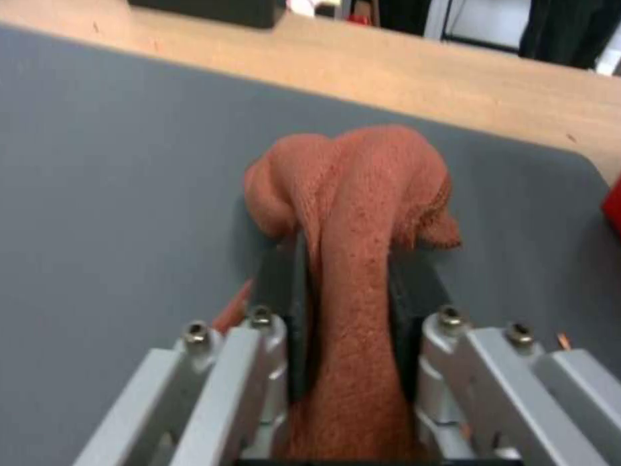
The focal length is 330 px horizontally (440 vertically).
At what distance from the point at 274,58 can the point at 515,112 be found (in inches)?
12.07

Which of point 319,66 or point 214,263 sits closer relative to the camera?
point 214,263

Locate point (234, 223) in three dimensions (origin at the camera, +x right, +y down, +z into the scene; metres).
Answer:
(-0.054, -0.005, 0.230)

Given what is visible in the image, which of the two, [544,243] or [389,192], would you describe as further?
[544,243]

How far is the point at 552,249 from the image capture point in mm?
244

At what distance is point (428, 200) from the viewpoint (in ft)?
0.480

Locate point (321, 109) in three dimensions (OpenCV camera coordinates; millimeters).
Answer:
(11, -99, 351)

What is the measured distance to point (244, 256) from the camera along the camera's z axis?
0.212 metres

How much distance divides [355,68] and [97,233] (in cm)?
34.7

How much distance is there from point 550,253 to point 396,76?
0.863ft

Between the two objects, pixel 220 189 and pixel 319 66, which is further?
pixel 319 66

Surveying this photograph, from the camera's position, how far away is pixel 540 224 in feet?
0.857

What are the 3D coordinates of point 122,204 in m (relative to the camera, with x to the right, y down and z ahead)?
(-0.134, -0.015, 0.230)

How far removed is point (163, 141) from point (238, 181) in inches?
3.21

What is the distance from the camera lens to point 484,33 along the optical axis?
2196mm

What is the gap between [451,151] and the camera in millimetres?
321

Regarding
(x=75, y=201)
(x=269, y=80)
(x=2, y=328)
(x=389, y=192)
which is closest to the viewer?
(x=389, y=192)

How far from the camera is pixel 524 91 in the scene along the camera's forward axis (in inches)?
17.58

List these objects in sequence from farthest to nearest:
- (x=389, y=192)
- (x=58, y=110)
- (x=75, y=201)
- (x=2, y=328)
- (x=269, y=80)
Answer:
(x=269, y=80), (x=58, y=110), (x=75, y=201), (x=2, y=328), (x=389, y=192)

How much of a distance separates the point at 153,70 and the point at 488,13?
240.1cm

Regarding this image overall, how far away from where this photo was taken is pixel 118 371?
0.517 ft

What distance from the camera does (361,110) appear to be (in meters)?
0.360
